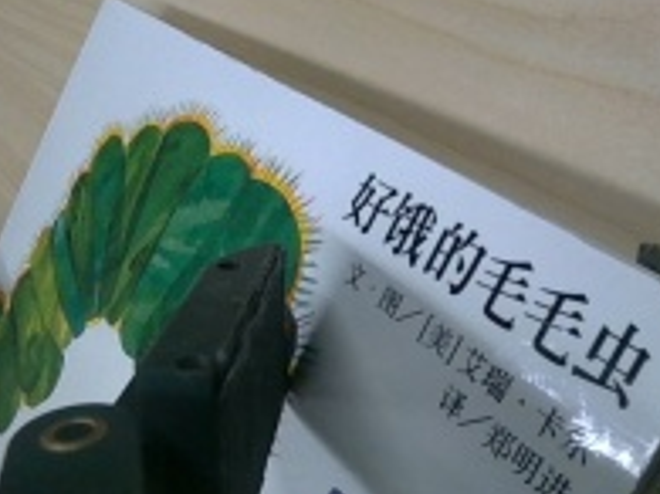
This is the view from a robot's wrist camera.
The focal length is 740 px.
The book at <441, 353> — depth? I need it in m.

Around 0.088 meters

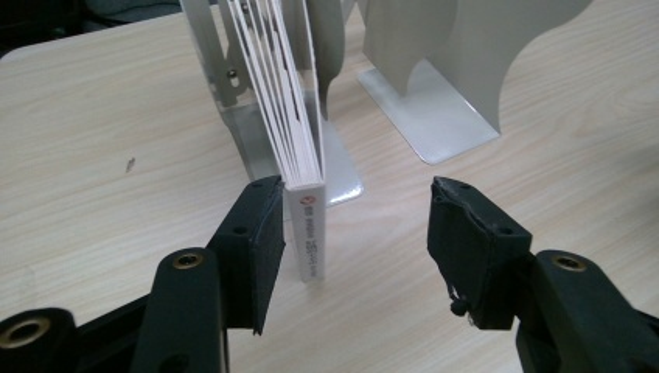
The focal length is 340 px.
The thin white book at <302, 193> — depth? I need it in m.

Around 0.136 meters

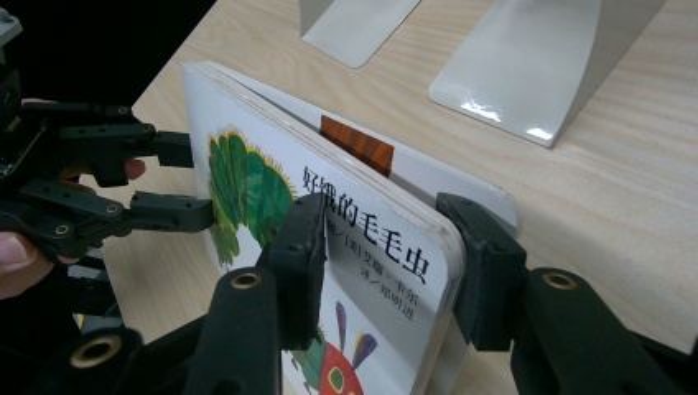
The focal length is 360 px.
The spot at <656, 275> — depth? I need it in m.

Around 0.139 meters

